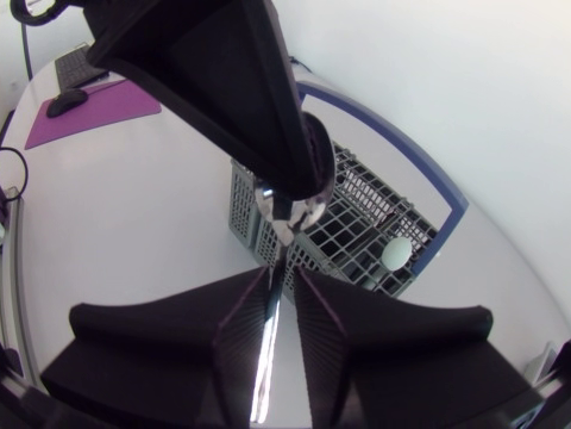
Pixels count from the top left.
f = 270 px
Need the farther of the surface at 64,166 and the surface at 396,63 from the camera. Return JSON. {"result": "surface at 396,63"}
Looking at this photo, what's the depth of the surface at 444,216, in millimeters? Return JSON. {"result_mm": 497}
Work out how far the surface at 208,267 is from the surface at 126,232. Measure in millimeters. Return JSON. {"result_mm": 130}
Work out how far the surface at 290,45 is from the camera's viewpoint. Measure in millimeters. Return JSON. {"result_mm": 894}
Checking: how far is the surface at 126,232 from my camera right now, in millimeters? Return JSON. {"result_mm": 332}
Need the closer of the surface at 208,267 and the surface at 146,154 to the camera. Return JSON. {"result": "surface at 208,267"}
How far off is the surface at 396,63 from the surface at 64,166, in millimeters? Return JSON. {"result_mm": 821}
